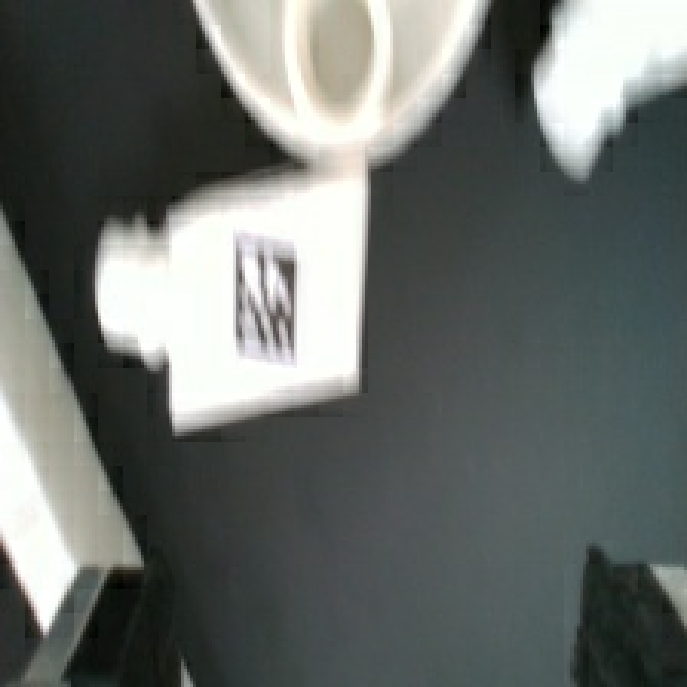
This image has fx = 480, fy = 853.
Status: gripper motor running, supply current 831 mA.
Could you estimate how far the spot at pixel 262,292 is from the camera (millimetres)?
Roughly 155 mm.
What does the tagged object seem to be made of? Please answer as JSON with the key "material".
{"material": "plastic"}
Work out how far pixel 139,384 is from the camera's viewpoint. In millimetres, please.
Roughly 199 mm.
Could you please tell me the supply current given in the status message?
The supply current is 831 mA.
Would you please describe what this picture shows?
The picture shows a blurry close-up of several pale parts on a dark surface, one of them bearing a small black-and-white patterned tag, with dark gripper fingers visible at the bottom corners.
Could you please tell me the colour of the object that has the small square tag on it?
The object with the small square tag is white.
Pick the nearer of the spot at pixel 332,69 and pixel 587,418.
The spot at pixel 332,69.
